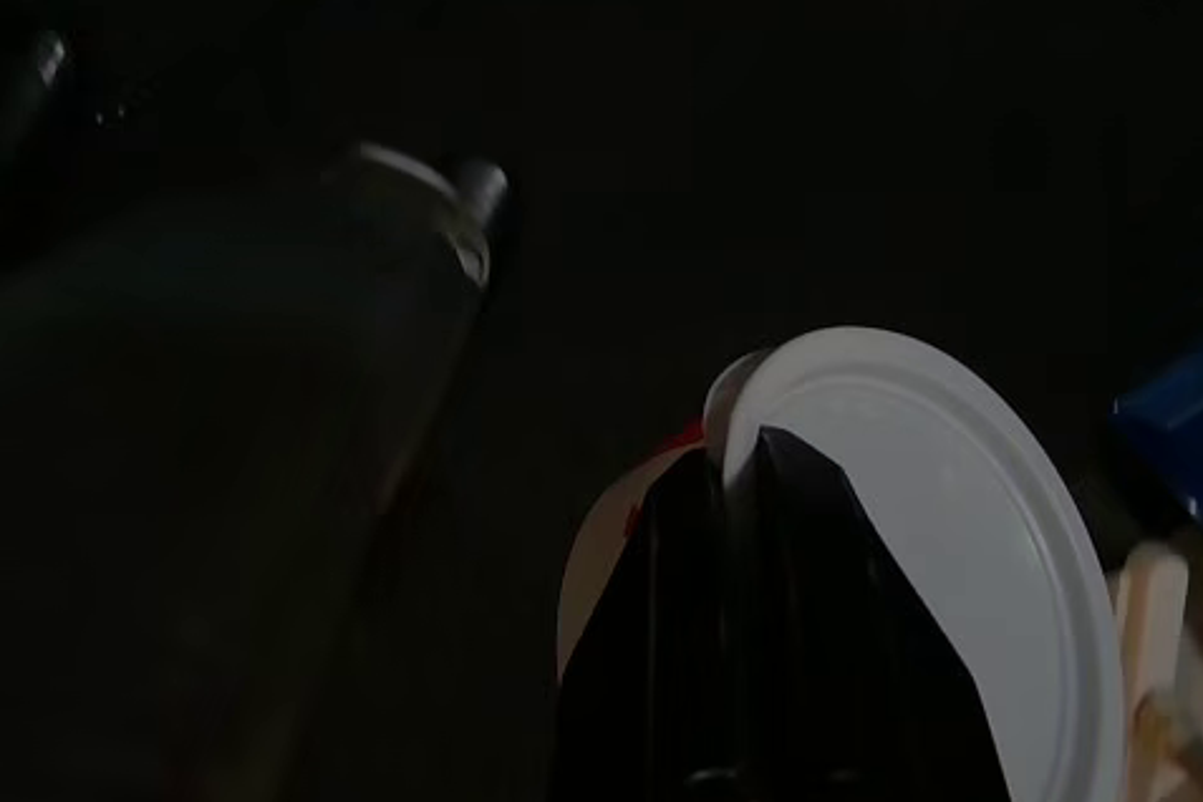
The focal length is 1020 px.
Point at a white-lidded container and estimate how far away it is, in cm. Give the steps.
Pixel: (959, 593)
Edges: (790, 344), (1117, 780)
Span in pixels = √((1117 − 790)² + (780 − 344)²) = 545 px
Physical span ≈ 6.6 cm
Distance = focal length × physical span / span in pixels = 1020 × 6.6 / 545 = 12.4 cm
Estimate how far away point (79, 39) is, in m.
0.647
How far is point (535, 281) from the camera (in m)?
0.682
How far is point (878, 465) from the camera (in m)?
0.131
